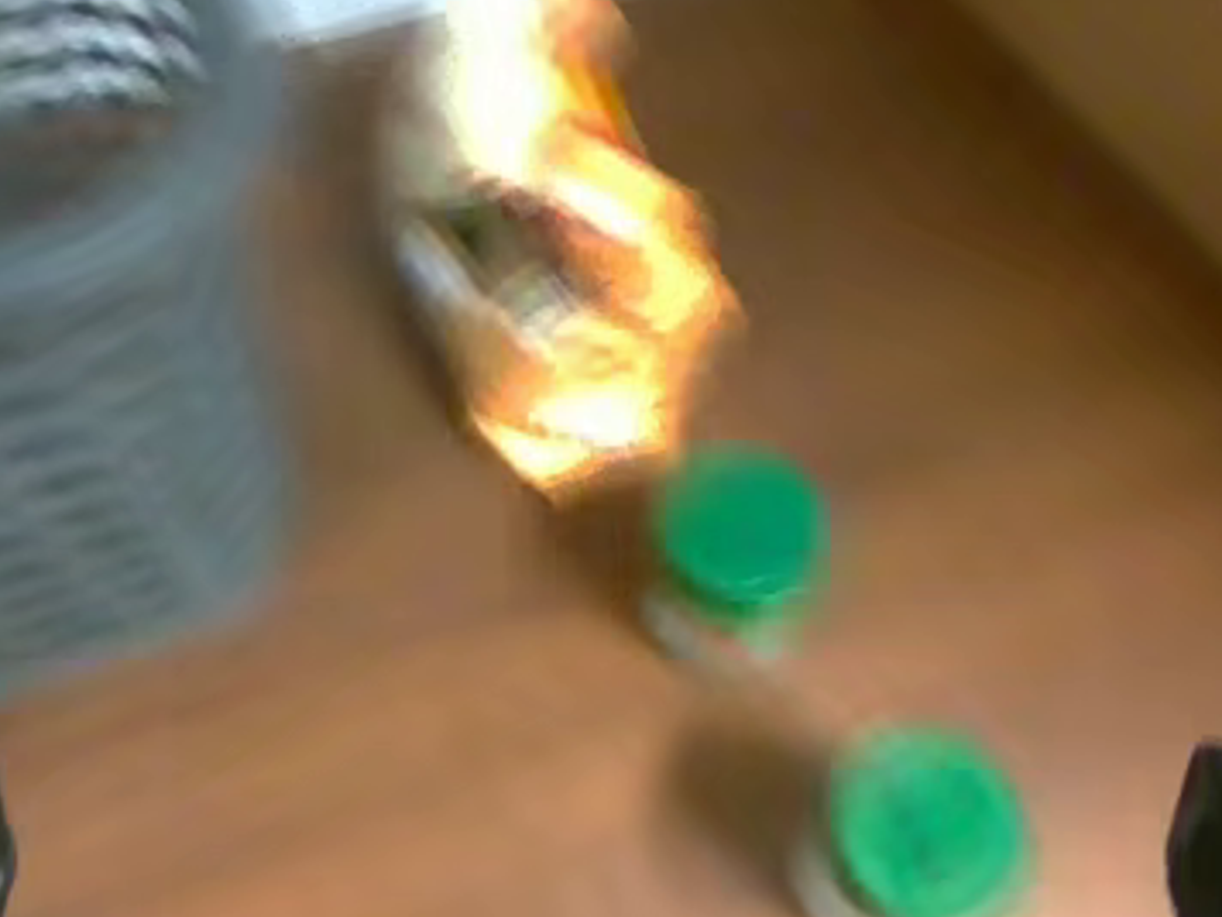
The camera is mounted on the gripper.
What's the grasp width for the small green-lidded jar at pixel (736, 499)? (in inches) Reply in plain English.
The real-world width of the small green-lidded jar at pixel (736, 499) is close to 2.5 in.

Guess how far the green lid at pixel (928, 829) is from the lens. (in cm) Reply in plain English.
From the viewpoint of this photo, the green lid at pixel (928, 829) is 37.1 cm away.

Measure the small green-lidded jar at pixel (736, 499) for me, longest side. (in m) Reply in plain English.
The actual length of the small green-lidded jar at pixel (736, 499) is close to 0.095 m.

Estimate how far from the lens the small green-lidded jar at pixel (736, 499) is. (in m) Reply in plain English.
The camera sees the small green-lidded jar at pixel (736, 499) at a depth of 0.438 m.

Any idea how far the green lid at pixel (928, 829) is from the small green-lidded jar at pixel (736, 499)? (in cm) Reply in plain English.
The direct distance between the green lid at pixel (928, 829) and the small green-lidded jar at pixel (736, 499) works out to 13.6 cm.

